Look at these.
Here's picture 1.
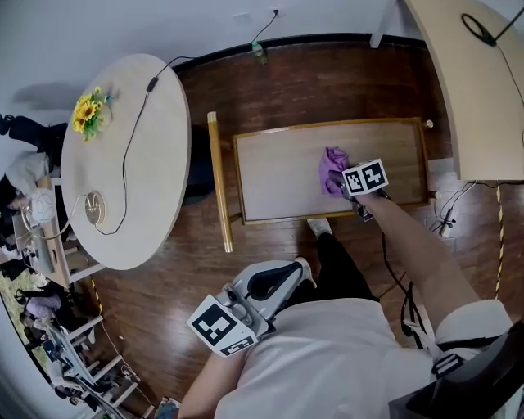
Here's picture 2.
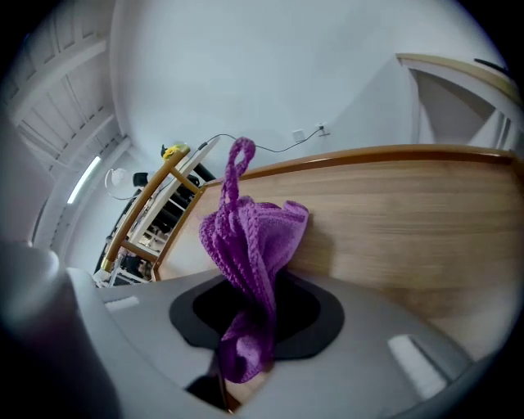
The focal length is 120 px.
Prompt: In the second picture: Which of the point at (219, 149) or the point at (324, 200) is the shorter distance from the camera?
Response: point at (324, 200)

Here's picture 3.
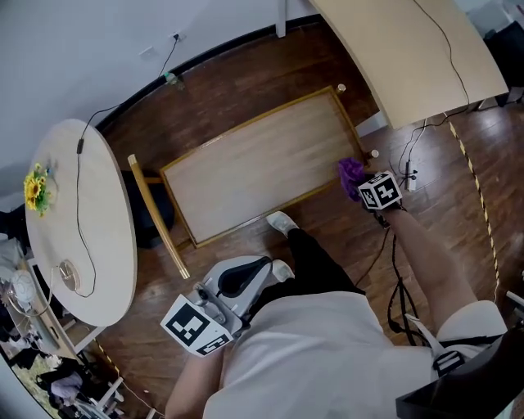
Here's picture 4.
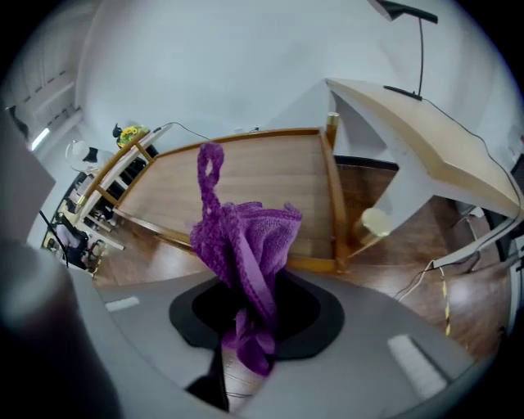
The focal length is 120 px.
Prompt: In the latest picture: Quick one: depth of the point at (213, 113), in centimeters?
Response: 91.5

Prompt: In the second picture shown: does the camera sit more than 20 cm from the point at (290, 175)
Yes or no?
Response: no

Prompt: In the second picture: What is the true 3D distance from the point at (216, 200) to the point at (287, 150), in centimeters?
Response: 94.1

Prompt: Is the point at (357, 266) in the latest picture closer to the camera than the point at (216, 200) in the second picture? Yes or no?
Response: no

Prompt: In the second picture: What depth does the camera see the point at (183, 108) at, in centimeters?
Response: 97.6

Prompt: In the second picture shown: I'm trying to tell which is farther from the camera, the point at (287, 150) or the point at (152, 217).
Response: point at (287, 150)

